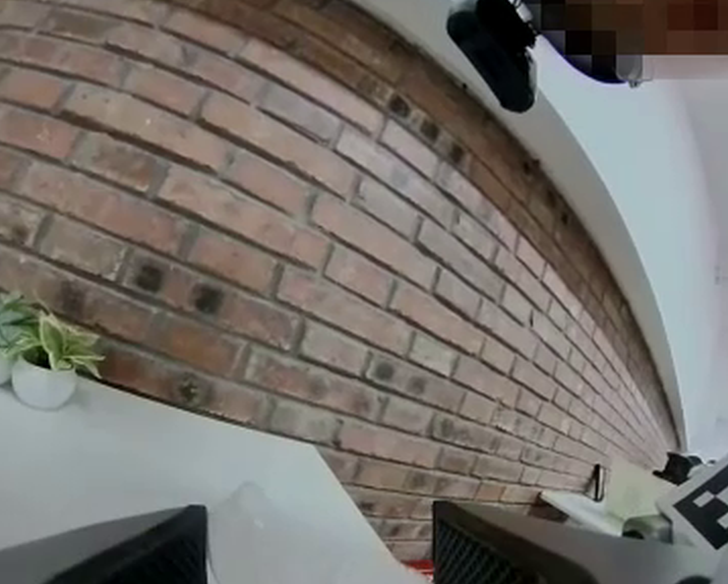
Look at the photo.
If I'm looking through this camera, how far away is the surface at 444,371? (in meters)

That's 0.550 m.

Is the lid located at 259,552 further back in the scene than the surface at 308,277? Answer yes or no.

No

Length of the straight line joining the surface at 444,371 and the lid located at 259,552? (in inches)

I get 17.7 in.

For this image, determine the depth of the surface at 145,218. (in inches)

The depth is 12.8 in.

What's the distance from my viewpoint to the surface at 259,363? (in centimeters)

38.9 cm from the camera.

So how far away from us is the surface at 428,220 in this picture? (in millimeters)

Somewhere near 529 mm.

